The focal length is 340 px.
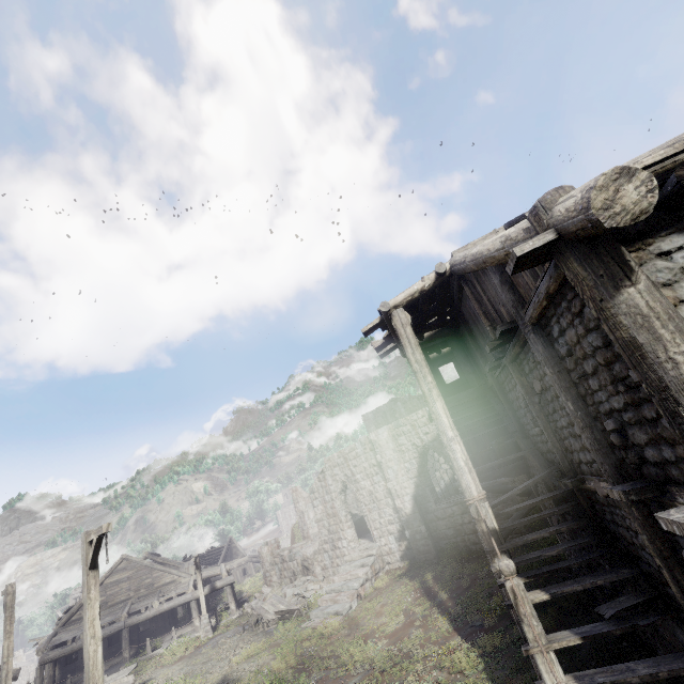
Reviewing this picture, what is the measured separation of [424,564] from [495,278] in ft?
56.2

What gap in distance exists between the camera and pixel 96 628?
8.06 meters

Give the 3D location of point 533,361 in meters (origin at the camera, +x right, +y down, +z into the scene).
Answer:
(3.79, 0.39, 6.76)

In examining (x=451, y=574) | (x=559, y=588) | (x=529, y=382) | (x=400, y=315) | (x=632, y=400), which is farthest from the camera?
(x=451, y=574)

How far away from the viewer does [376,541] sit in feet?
68.3

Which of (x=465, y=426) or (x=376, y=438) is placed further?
(x=376, y=438)

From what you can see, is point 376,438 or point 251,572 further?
point 251,572

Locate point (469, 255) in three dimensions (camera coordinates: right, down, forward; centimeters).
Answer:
(285, -192, 762)

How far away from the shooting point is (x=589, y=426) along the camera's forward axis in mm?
5180

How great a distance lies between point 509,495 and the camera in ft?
27.2

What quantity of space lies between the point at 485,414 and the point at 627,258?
9.70m

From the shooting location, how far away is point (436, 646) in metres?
11.4

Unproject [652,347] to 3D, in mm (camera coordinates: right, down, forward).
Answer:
(2918, 55, 3215)

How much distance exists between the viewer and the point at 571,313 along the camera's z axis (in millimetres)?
4617

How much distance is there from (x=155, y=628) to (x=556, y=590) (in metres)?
30.2

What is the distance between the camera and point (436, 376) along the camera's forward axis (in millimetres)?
13250

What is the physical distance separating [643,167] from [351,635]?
62.2 feet

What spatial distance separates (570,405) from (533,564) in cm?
1197

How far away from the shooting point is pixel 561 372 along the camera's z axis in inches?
217

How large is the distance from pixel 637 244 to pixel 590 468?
4277 millimetres

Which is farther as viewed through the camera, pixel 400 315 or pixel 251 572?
pixel 251 572

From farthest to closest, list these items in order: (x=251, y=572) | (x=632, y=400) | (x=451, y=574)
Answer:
(x=251, y=572), (x=451, y=574), (x=632, y=400)

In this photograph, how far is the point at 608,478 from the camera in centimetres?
508
